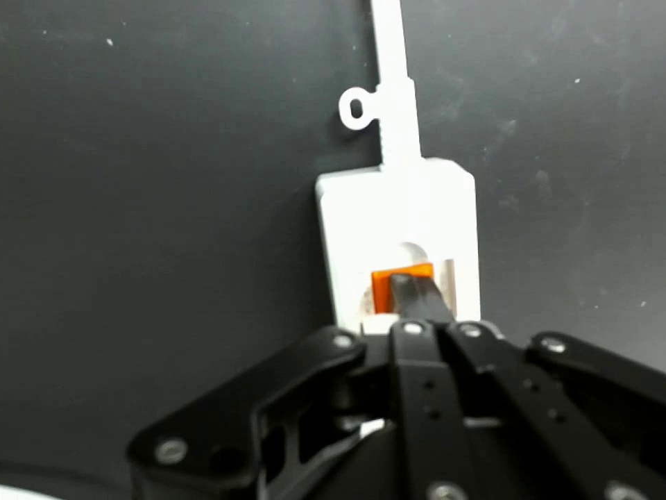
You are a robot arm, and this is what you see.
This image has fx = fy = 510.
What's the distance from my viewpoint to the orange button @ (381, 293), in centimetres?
about 17.0 cm
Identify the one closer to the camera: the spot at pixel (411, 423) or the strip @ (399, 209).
the spot at pixel (411, 423)
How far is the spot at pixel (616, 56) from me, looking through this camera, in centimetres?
about 19.2 cm
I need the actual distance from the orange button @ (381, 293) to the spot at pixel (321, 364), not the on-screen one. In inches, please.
about 2.5 in
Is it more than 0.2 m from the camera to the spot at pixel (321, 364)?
no
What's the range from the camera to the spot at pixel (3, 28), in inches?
about 6.9 in
